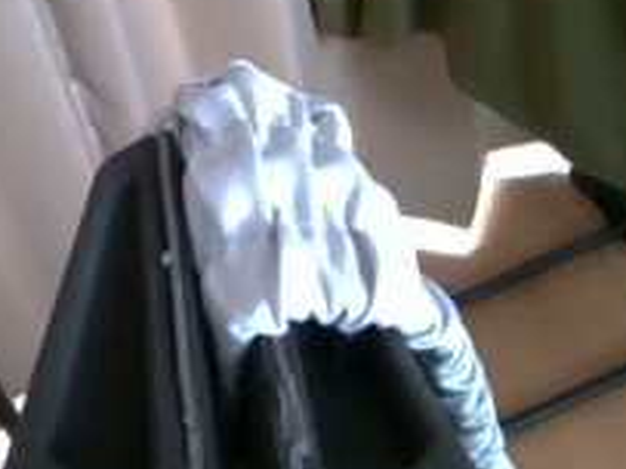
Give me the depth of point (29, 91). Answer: Approximately 88.5 cm
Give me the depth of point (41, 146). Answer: Approximately 94.2 cm
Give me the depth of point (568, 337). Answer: Approximately 130.8 cm
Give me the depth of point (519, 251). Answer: Approximately 138.4 cm
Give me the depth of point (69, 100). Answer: Approximately 91.5 cm
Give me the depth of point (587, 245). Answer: Approximately 136.4 cm
